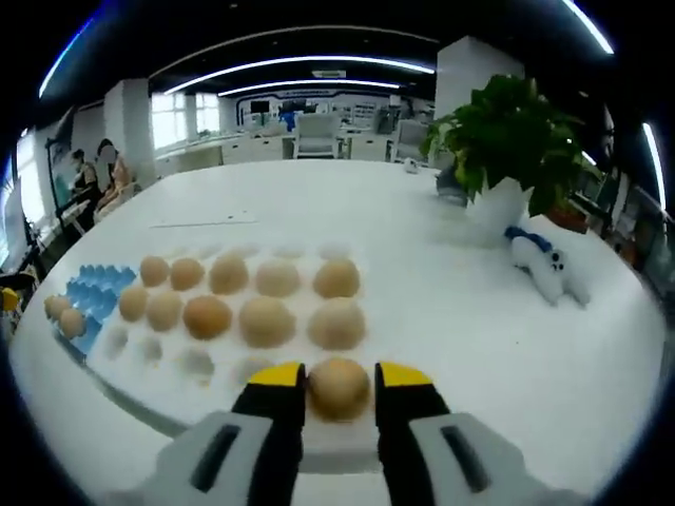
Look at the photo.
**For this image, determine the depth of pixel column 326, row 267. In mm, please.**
~193 mm.

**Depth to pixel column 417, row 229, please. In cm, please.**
~36.6 cm.

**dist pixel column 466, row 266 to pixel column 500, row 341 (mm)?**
~131 mm.

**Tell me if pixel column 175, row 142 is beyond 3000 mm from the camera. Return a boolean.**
True

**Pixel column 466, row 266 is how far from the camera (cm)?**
~28.2 cm.

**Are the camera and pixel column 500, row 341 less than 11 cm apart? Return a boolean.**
False

